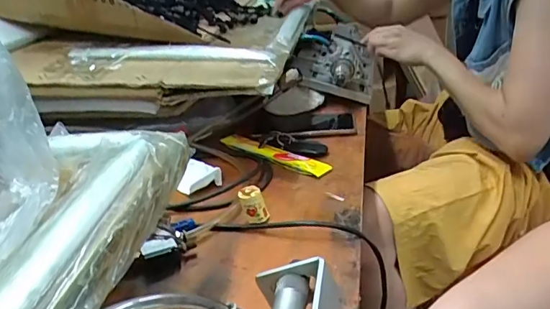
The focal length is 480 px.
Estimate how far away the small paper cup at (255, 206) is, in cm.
54.3
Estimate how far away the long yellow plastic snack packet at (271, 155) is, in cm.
70.2
